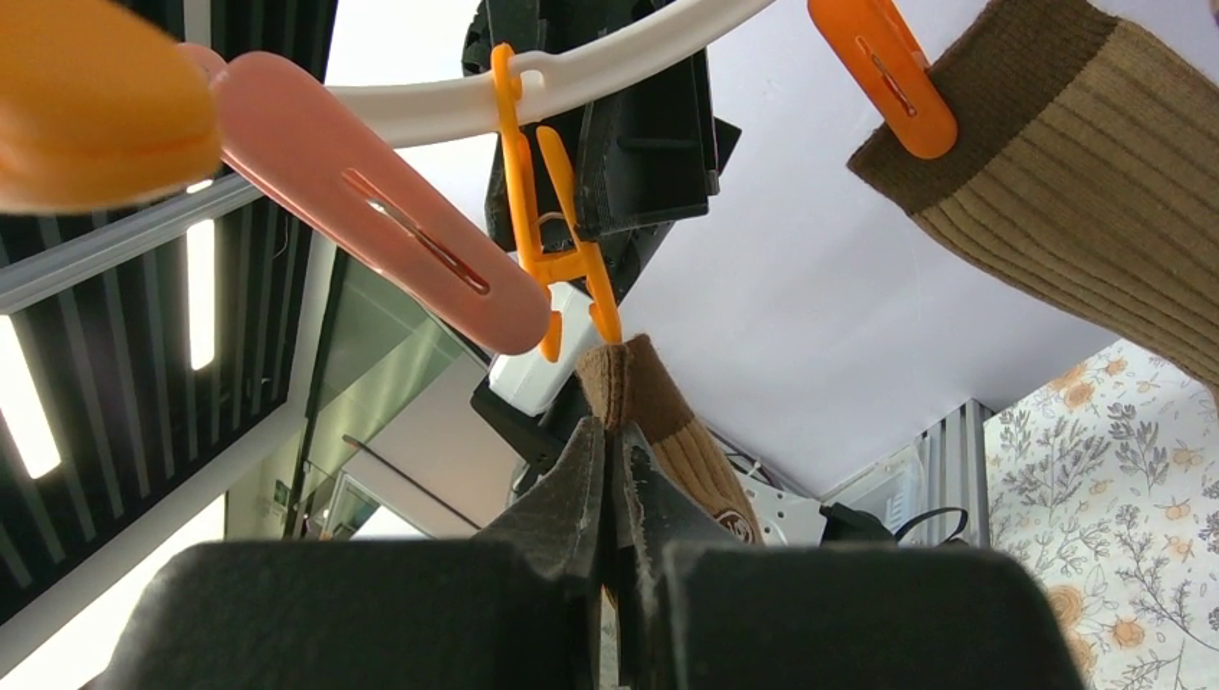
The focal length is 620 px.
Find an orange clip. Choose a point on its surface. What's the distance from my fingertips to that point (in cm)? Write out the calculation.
Where the fingertips would meet: at (612, 428), depth ~ 14.9 cm
Orange clip: at (874, 29), depth ~ 17.4 cm
Forward = object depth - fingertip depth = 17.4 - 14.9 = 2.5 cm
Right of the fingertips ~ 7.4 cm
Down from the fingertips ~ -10.9 cm
Distance = sqrt(forward**2 + right**2 + down**2) = sqrt(2.5**2 + 7.4**2 + (-10.9)**2) = 13.4 cm
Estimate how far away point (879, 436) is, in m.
0.822
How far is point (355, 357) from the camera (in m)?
4.111
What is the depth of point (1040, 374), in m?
0.673
